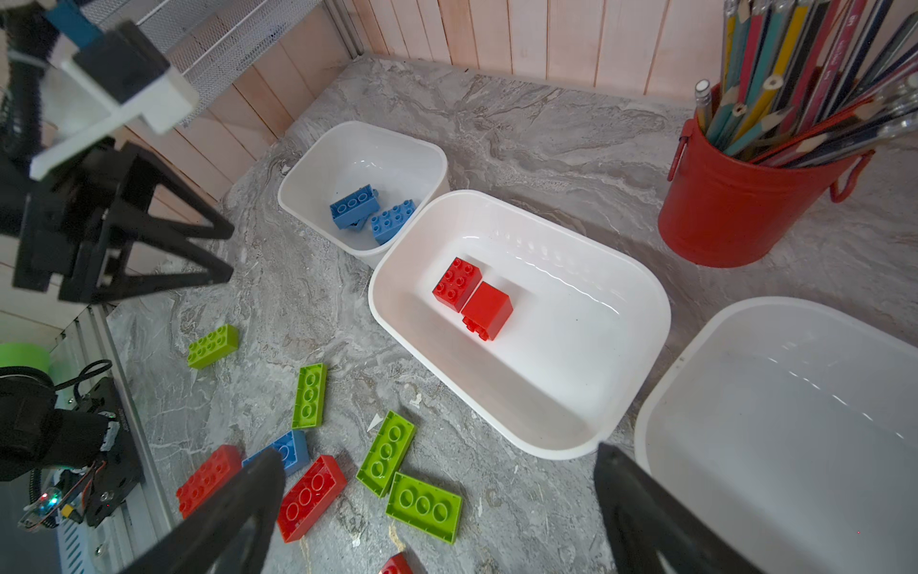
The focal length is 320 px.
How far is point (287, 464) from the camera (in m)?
0.33
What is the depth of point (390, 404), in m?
0.34
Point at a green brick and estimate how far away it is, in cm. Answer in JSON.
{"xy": [422, 505], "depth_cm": 28.0}
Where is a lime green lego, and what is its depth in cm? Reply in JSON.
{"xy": [380, 465], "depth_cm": 30.5}
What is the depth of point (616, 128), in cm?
40.1
